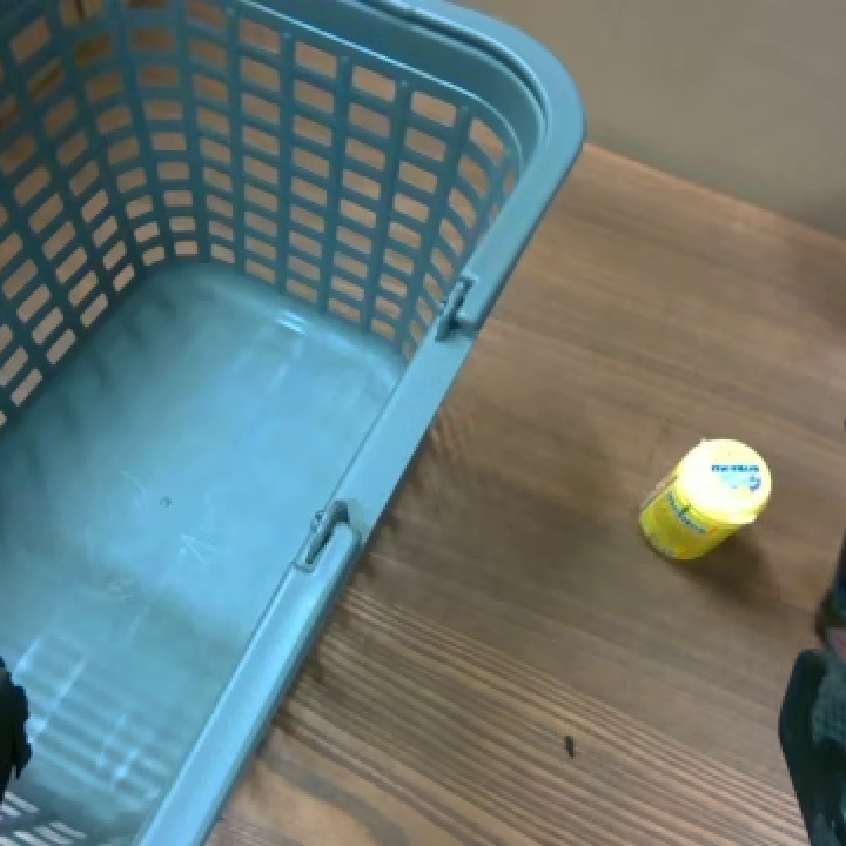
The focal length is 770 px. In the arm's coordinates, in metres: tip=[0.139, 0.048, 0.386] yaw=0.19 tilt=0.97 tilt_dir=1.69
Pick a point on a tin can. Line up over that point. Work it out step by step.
Tin can: pixel (708, 501)
Going straight down, the gripper lands at: (327, 815)
Error right in the image ≈ 0.226 m
Error up in the image ≈ 0.173 m
Image right, in the arm's axes = (cos(yaw), sin(yaw)) = (cos(0.19), sin(0.19)) = (0.982, 0.189)
Image up, in the arm's axes = (-sin(yaw), cos(yaw)) = (-0.189, 0.982)
Move = error right × image right + error up × image up = 0.226 × (0.982, 0.189) + 0.173 × (-0.189, 0.982) = (0.189, 0.213) m
Goal = tip + move = (0.139, 0.048) + (0.189, 0.213) = (0.328, 0.261) m
Length of the move = √(0.189² + 0.213²) = 0.285 m
Lined up before the move (within 0.02 m)? 0.285 ≥ 0.02, so no
